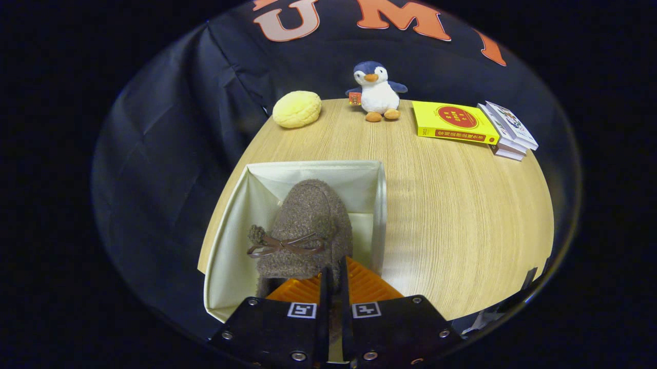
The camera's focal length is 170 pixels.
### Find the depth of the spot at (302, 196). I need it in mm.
The depth is 176 mm.

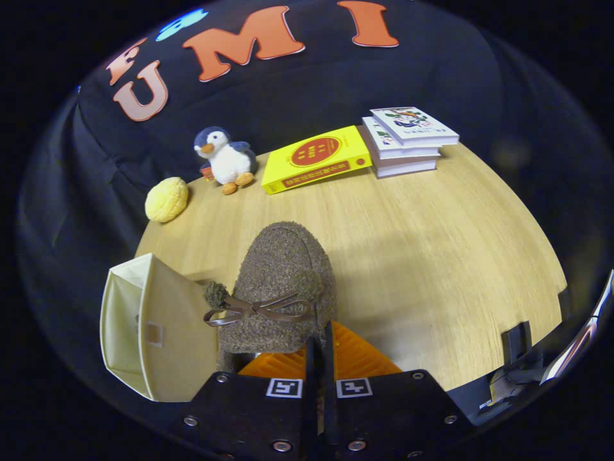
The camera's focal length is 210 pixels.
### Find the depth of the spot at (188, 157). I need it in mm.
The depth is 801 mm.

